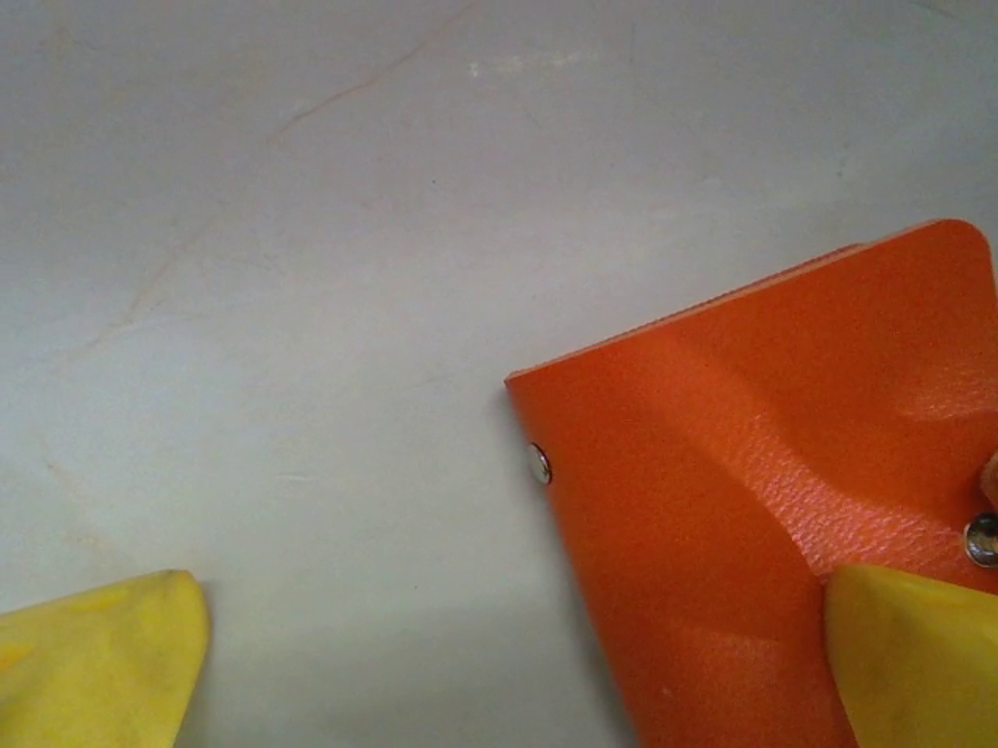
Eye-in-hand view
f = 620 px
[request] Relative to the gripper's current aim, how far over and up or down is the card holder near (749, 483) (mm)? Return JSON. Use signs: + is right and down.
[reply] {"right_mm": 35, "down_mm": -18}
[request] Estimate depth: the card holder near (749, 483). Use mm. Return JSON.
[reply] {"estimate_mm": 90}
